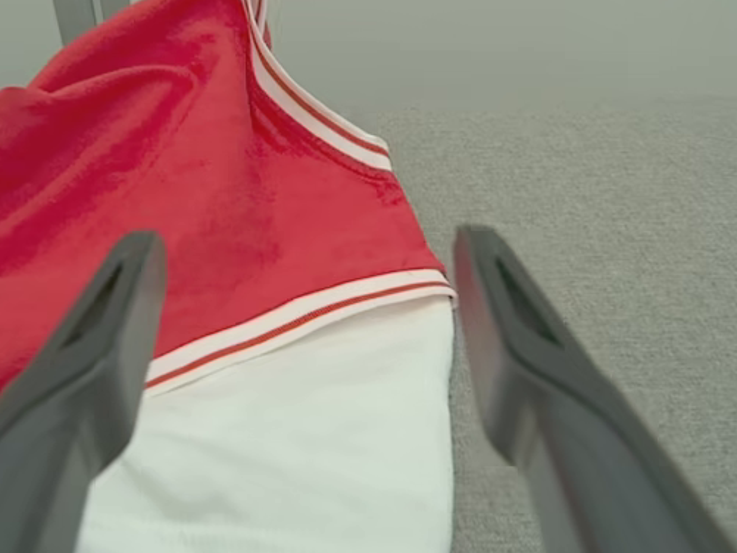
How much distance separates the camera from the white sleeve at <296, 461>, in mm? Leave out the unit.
215
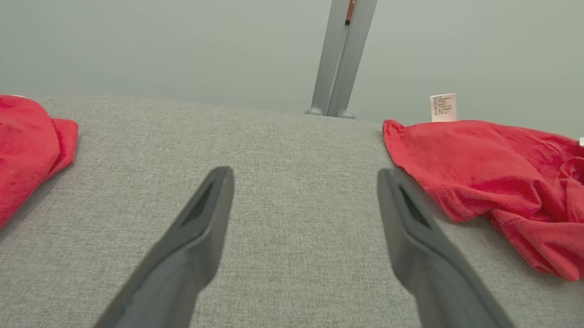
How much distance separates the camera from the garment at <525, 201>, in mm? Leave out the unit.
255
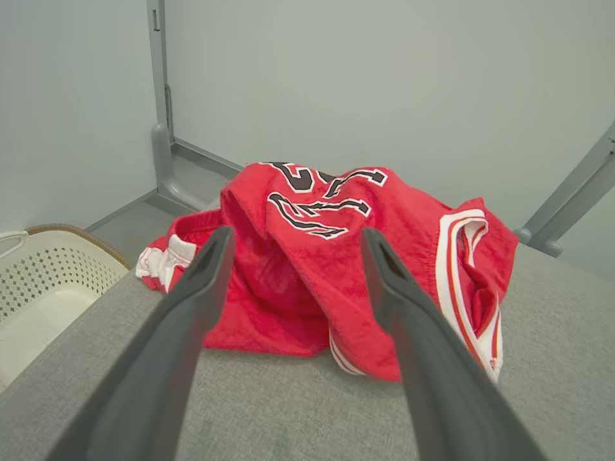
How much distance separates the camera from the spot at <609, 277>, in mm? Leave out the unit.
697
